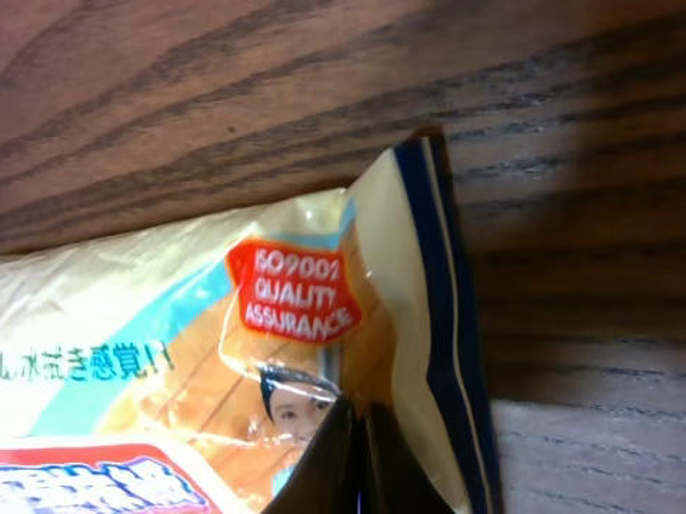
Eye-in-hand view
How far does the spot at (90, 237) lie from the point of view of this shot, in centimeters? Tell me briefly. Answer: The camera sees the spot at (90, 237) at a depth of 13.3 cm.
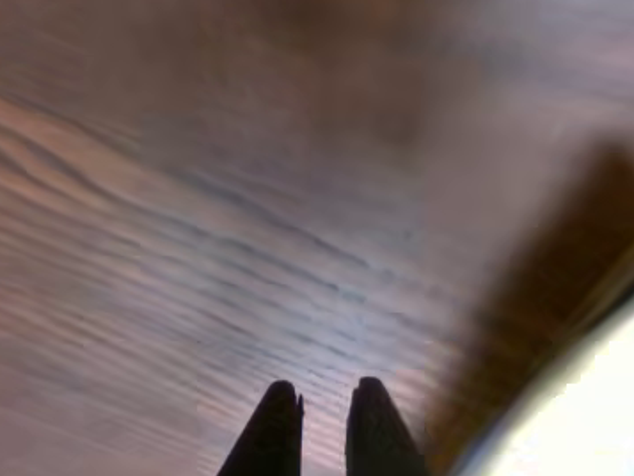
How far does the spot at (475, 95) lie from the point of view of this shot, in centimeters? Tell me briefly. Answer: The camera sees the spot at (475, 95) at a depth of 11.4 cm.
